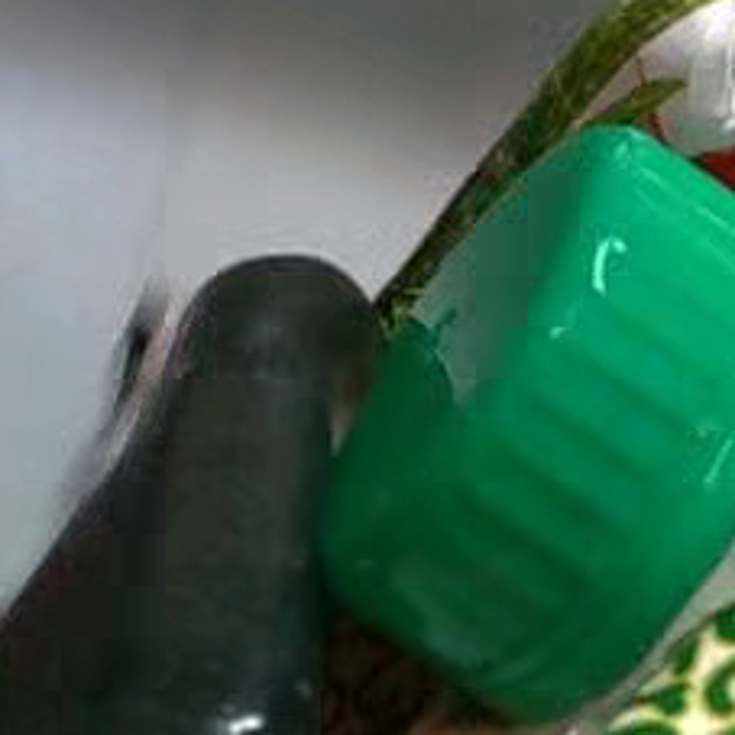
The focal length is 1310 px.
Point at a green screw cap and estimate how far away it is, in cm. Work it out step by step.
Pixel: (584, 422)
Edges: (412, 648), (734, 198)
Size in the image = √((734 - 412)² + (648 - 198)²) = 553 px
Real size ≈ 2.8 cm
Depth = focal length × real size / size in the image = 1310 × 2.8 / 553 = 6.6 cm
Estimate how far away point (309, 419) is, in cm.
7.2
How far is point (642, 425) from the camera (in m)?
0.061
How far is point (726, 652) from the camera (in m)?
0.063
